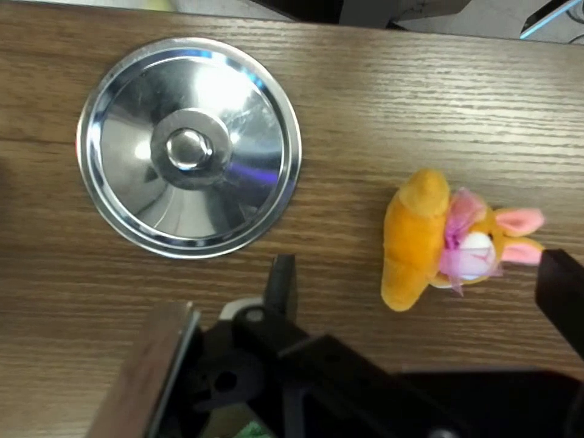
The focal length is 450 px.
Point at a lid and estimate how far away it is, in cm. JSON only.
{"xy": [188, 146], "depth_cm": 20.4}
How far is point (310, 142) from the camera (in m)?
0.21
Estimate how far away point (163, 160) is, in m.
0.20
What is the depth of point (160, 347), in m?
0.10
